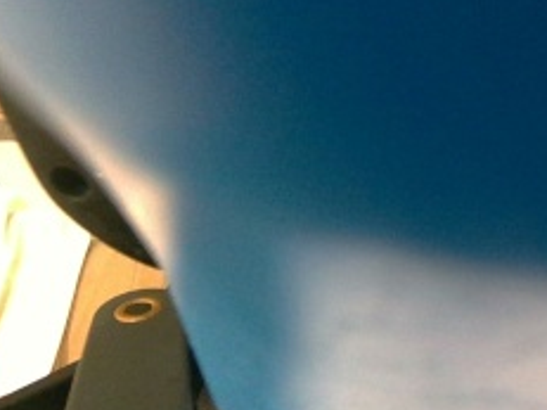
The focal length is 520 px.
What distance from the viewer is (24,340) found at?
33.0 cm

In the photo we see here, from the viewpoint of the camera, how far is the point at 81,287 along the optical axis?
14.32 inches

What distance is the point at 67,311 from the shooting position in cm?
35.1

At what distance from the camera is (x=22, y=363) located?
0.32 m

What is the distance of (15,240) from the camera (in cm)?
37.7

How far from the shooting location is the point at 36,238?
383mm

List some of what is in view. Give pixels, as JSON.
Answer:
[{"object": "blue wall", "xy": [517, 141]}]

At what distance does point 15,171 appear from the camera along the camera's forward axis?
1279mm
